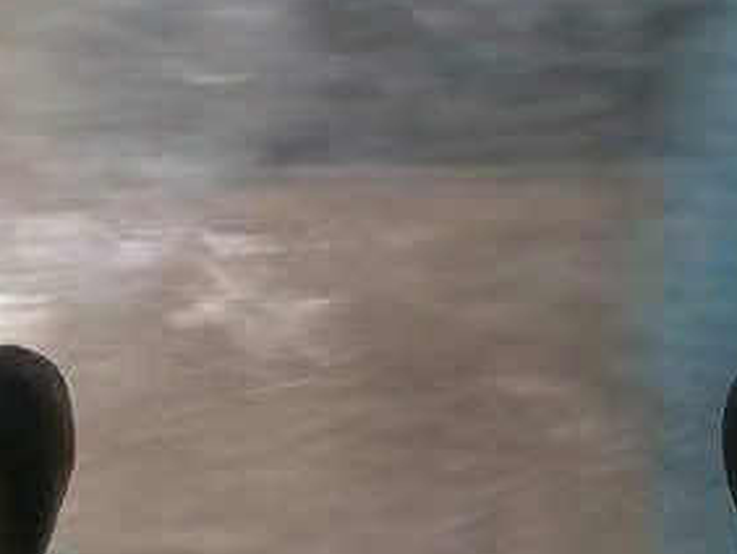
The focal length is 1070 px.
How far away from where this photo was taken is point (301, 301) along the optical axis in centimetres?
12.7

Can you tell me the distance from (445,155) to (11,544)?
0.07 m

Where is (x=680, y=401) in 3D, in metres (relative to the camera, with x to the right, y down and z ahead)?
(0.035, 0.014, 0.119)

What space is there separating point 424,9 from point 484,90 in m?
0.01

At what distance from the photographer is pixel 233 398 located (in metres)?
0.13

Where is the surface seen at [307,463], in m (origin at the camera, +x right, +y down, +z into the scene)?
(-0.008, 0.024, 0.132)

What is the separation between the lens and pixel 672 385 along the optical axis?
11.9cm

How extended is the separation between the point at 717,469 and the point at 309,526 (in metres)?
0.05

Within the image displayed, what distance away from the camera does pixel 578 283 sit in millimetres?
121

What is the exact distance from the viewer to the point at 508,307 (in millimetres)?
124

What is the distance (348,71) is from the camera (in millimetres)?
128

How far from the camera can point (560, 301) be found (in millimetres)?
122

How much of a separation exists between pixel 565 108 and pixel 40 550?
73 millimetres

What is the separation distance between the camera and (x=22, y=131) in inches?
5.10

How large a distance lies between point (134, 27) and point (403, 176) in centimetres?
3.9

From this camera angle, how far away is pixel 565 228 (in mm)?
120

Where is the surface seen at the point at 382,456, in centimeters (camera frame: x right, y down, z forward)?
(0.2, 2.2, 13.1)
